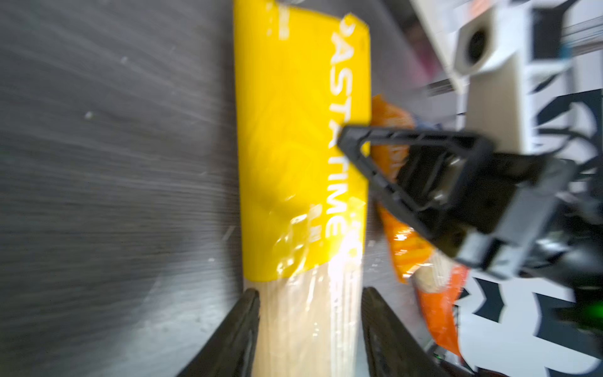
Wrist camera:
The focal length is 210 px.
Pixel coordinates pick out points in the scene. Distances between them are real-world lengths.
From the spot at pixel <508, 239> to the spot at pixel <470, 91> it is 3.8 in.
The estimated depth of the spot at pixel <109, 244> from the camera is 3.6 in.
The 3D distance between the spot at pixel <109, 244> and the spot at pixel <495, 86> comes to 8.7 in.
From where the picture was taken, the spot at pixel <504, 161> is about 4.6 in away.
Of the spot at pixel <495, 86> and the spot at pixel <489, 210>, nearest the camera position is the spot at pixel <489, 210>.
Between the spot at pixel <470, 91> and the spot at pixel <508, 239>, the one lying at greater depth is the spot at pixel <470, 91>.
